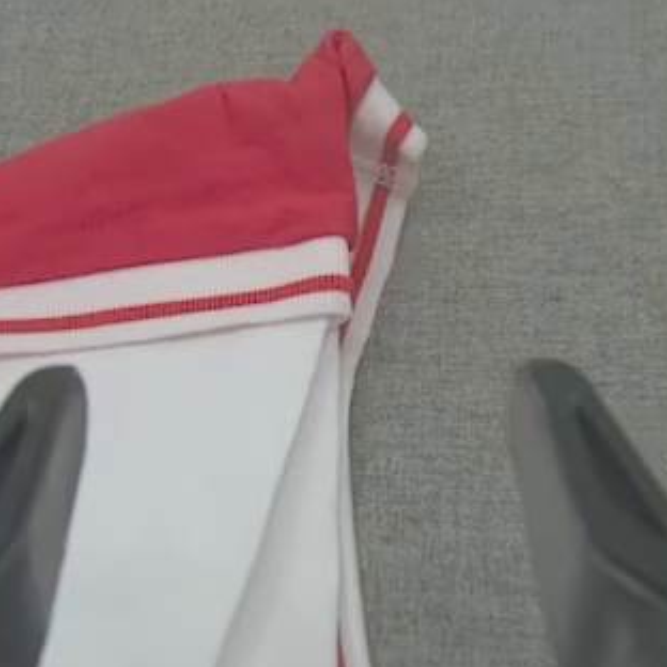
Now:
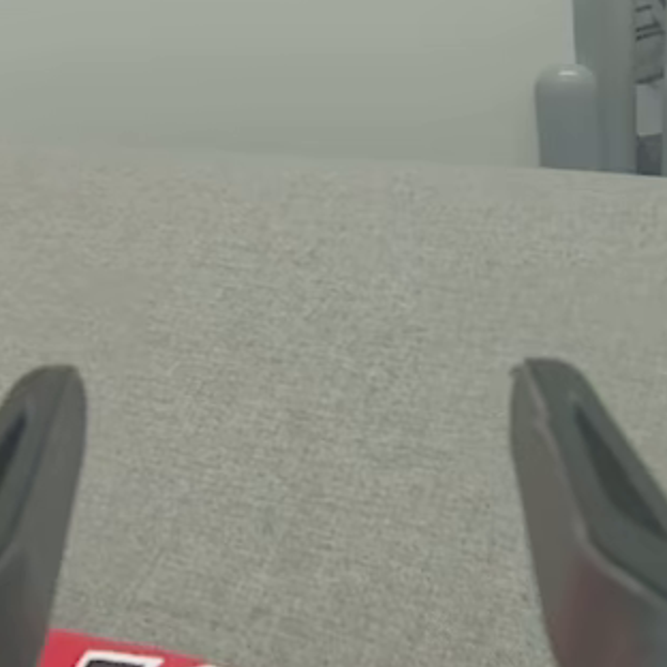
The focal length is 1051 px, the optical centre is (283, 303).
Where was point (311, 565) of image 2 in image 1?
out of view
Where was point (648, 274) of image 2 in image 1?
out of view
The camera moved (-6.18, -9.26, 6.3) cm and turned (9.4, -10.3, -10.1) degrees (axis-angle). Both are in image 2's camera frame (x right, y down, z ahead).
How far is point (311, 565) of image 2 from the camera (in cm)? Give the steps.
In image 1: out of view, so can't triangulate
Estimated depth ≈ 24.9 cm
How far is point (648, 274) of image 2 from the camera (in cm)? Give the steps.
In image 1: out of view, so can't triangulate
Estimated depth ≈ 31.0 cm
